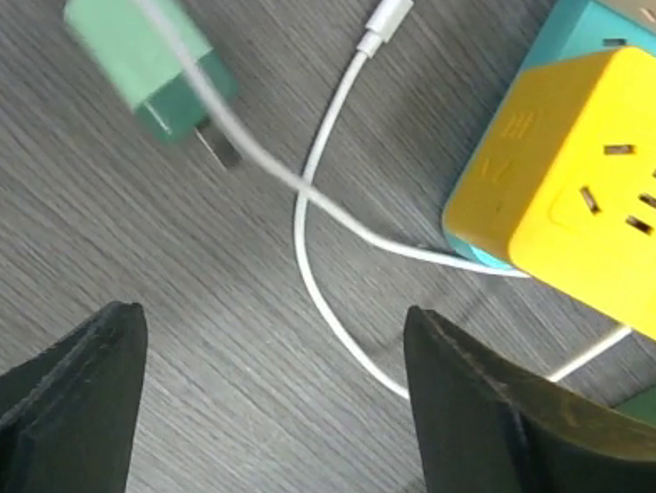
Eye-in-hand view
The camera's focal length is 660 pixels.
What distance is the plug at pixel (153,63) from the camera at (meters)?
Around 0.179 meters
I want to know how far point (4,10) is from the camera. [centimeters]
Around 19.3 centimeters
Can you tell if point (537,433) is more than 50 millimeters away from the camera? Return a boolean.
True
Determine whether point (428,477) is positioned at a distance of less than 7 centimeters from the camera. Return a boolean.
False
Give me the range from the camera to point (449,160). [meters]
Around 0.244 meters
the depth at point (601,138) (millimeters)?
Around 159 millimeters
